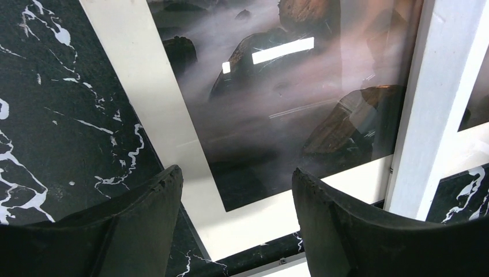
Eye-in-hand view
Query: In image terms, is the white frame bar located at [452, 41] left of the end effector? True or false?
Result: False
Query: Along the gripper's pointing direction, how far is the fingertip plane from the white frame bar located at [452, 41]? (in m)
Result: 0.038 m in the pointing direction.
